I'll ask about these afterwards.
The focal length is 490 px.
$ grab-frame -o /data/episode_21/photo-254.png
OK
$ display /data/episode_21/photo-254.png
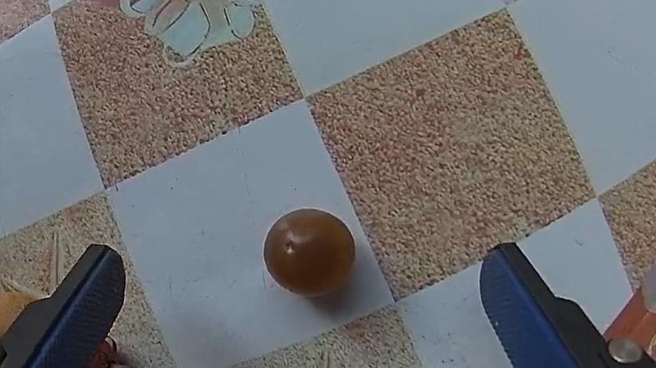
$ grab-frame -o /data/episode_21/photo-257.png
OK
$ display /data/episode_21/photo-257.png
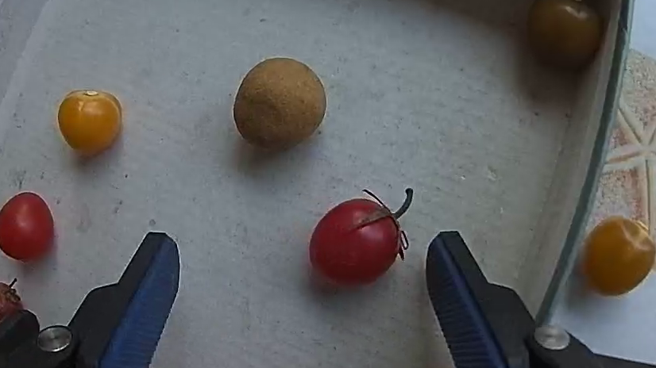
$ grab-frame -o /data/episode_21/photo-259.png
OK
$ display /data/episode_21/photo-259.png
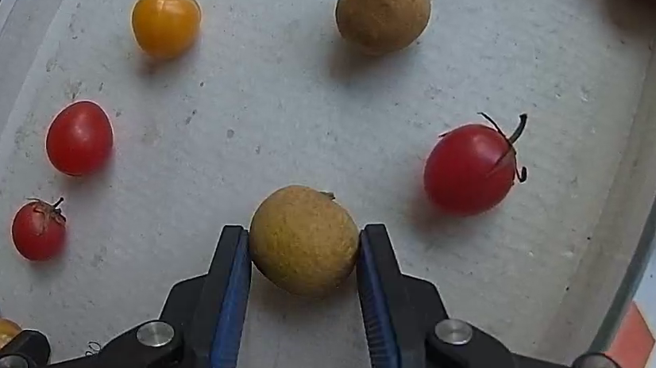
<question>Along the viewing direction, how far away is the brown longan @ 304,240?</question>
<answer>about 10.9 centimeters</answer>
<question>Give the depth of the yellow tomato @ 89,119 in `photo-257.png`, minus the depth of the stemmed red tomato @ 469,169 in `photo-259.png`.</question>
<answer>3.5 centimeters</answer>
